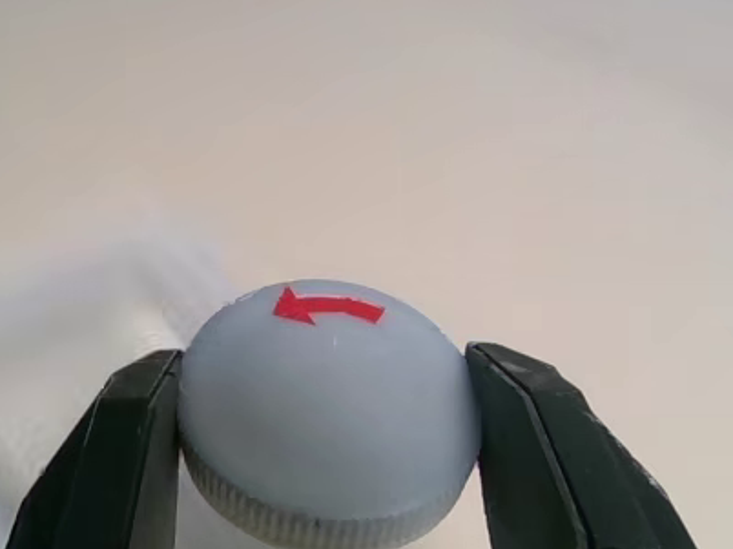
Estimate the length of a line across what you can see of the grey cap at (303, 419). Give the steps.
Actual size ≈ 4.9 cm
Opposite edges: (181, 434), (471, 400)
Apparent size = √((471 - 181)² + (434 - 400)²) = 292 px
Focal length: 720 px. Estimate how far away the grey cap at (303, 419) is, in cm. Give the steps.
Depth = focal length · actual size / apparent size = 720 · 4.9 / 292 = 12.1 cm
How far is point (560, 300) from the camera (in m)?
0.303
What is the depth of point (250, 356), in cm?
12.0
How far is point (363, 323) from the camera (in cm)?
12.7
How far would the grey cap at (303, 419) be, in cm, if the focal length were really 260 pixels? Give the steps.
Depth = focal length · actual size / apparent size = 260 · 4.9 / 292 = 4.4 cm
